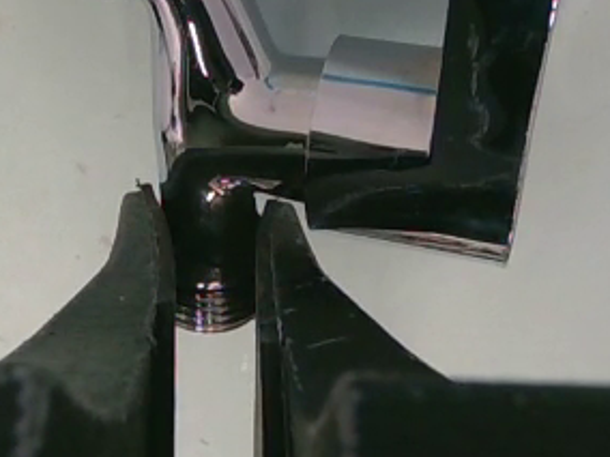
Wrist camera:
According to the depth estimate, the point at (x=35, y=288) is 20.0 cm from the camera.
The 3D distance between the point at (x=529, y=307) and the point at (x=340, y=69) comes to 8.1 cm.
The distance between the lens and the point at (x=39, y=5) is 14.7 cm.
